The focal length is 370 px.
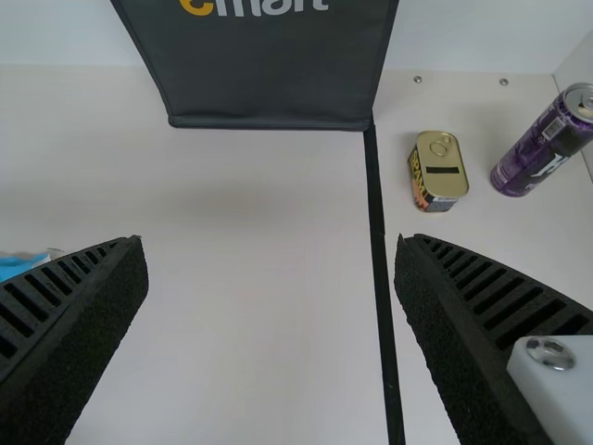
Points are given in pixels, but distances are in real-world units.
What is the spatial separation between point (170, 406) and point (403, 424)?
25.0 centimetres

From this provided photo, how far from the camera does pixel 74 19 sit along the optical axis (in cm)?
53.0

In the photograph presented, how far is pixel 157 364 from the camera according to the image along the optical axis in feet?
1.331

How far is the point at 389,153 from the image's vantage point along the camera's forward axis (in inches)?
20.93

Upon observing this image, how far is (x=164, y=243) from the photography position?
0.468 meters

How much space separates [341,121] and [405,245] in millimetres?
462

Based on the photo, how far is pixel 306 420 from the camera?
1.258 feet

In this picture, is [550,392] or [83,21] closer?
[550,392]

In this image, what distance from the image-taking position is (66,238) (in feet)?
1.538

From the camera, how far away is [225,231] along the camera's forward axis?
0.476 metres

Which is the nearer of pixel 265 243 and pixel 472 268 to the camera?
pixel 472 268

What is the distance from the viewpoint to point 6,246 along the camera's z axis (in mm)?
464

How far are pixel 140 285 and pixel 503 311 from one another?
0.096m

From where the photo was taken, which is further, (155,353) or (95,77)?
(95,77)

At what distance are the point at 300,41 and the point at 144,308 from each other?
0.363m

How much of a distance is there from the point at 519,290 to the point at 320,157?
461 millimetres

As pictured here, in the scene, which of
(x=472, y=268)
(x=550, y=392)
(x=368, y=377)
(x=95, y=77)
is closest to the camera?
(x=550, y=392)

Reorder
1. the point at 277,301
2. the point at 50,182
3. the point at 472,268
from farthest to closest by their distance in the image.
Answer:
the point at 50,182
the point at 277,301
the point at 472,268

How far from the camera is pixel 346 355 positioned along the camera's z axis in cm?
41.2

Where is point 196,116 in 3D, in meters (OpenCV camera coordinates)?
(-0.148, -0.155, 0.534)

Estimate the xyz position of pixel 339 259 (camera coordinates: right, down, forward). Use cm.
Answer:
(5.3, 4.7, 46.1)

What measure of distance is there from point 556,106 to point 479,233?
0.173 m

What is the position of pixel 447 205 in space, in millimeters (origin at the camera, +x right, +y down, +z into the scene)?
(192, -22, 466)
